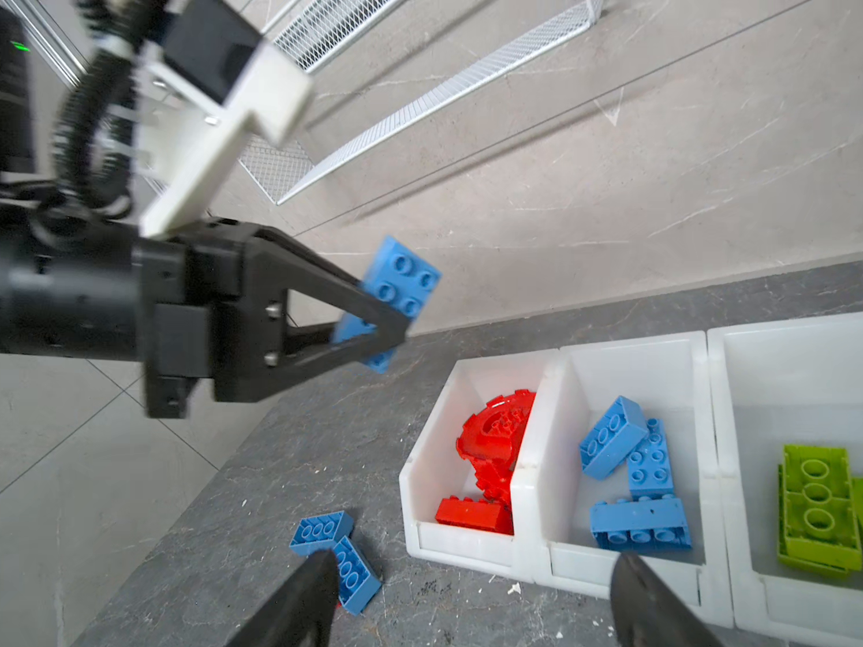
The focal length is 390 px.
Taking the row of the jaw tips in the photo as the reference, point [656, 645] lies below it.
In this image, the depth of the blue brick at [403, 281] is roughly 8.1 inches.
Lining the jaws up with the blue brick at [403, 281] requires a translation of 1.4 inches left and 0.9 inches up.
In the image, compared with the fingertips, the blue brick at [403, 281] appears higher.
